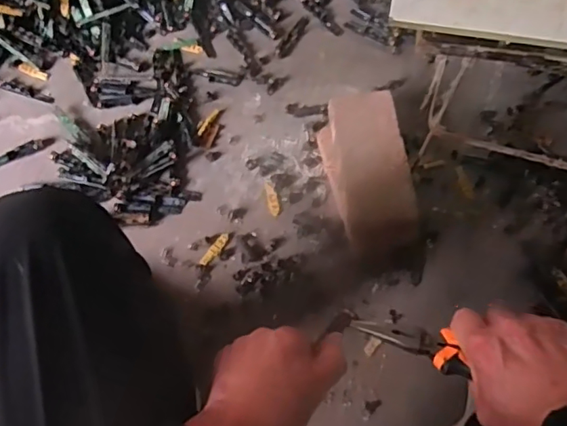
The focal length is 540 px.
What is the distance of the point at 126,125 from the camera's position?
0.891 m

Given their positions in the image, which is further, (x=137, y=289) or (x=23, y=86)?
(x=23, y=86)

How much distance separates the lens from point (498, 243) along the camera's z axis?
824mm

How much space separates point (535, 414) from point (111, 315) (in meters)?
0.286

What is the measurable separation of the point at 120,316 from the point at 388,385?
0.496m

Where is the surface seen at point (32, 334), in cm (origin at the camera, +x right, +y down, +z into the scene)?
(-15.7, 7.5, 33.7)

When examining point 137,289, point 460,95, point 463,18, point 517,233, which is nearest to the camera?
point 137,289

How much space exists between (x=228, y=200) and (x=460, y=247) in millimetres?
365

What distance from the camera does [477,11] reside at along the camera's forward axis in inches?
18.08

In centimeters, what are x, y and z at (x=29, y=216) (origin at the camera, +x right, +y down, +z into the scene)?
(-17.0, 0.2, 36.0)

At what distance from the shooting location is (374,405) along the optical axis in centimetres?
75.6

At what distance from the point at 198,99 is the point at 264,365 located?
2.041 ft

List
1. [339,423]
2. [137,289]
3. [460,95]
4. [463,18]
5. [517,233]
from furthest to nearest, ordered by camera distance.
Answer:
1. [460,95]
2. [517,233]
3. [339,423]
4. [463,18]
5. [137,289]

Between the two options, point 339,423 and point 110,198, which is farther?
point 110,198

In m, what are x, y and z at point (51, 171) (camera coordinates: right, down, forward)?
(-0.371, -0.067, 0.859)

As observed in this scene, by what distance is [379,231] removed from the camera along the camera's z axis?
0.787 meters

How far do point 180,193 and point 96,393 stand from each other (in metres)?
0.540

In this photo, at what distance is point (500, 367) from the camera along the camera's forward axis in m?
0.373

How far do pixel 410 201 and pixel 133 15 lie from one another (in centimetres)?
58.0

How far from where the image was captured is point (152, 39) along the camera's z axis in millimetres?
952

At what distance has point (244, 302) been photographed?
80.2 centimetres

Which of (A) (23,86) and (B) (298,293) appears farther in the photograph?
(A) (23,86)

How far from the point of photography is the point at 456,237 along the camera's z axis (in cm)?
83.0
